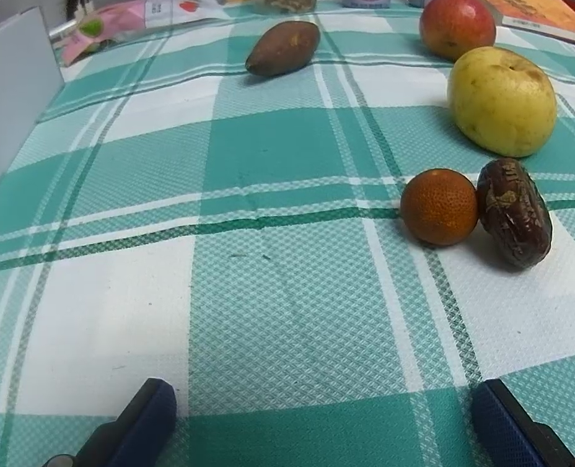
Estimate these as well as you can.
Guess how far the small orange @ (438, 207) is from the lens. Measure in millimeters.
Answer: 132 mm
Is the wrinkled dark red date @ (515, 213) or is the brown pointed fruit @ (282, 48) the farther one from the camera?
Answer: The brown pointed fruit
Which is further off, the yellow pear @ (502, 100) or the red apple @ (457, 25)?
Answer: The red apple
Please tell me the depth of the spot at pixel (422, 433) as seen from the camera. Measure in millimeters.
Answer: 95 mm
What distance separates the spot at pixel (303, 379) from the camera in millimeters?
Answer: 112 mm
